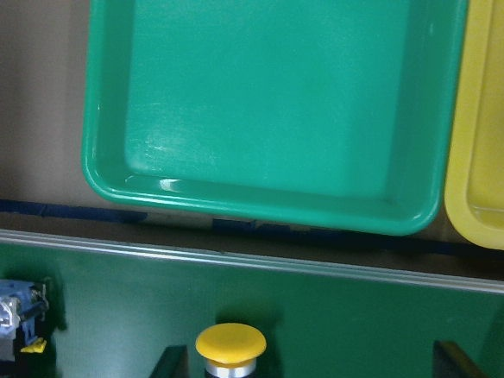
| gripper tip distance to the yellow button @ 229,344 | 7.7cm |
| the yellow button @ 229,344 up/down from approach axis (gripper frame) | down 2.4cm |
